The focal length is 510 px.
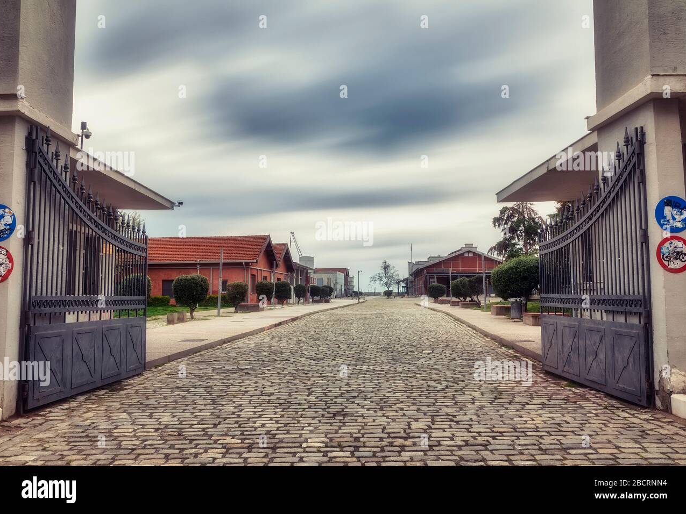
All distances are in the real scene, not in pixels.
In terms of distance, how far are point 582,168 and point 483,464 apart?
6712mm

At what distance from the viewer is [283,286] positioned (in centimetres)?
4183

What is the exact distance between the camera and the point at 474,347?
499 inches

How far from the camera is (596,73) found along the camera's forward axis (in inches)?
311

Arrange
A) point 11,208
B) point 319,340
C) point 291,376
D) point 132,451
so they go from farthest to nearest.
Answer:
1. point 319,340
2. point 291,376
3. point 11,208
4. point 132,451

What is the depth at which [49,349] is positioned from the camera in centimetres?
635

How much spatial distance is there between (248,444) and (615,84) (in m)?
6.82

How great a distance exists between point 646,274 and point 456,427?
311 cm

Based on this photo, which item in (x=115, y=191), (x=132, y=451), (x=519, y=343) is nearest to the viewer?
(x=132, y=451)

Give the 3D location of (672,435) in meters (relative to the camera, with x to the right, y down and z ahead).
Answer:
(3.26, 1.77, 5.03)

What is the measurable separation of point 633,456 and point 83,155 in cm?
802

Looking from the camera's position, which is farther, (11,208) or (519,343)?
(519,343)

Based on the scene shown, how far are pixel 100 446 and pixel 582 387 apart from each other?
6.55m

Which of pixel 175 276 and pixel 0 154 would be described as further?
pixel 175 276

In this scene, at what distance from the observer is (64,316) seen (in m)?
7.01

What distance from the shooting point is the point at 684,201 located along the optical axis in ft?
19.9

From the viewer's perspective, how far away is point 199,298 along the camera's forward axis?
23345 millimetres

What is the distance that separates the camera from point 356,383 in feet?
26.1

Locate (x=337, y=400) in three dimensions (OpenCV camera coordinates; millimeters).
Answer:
(-78, 1903, 6727)

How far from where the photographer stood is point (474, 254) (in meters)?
73.2

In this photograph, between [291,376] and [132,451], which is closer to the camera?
[132,451]

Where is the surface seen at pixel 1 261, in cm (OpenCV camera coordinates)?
(-393, 5, 587)

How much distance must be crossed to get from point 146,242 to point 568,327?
24.9ft
